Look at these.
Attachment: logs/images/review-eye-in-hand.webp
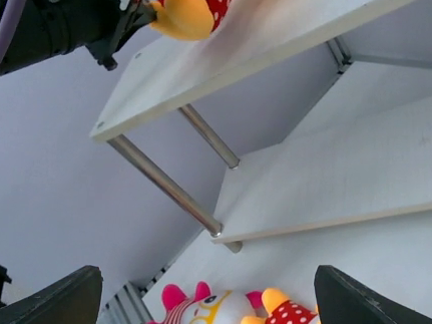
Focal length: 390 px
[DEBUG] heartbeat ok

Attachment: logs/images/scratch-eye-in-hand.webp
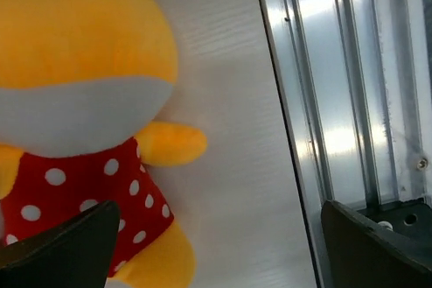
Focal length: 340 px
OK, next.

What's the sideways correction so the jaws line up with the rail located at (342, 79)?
right 0.074 m
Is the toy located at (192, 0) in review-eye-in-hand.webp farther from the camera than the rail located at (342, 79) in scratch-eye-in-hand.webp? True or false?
true
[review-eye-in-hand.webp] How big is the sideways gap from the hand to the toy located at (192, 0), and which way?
left 0.020 m
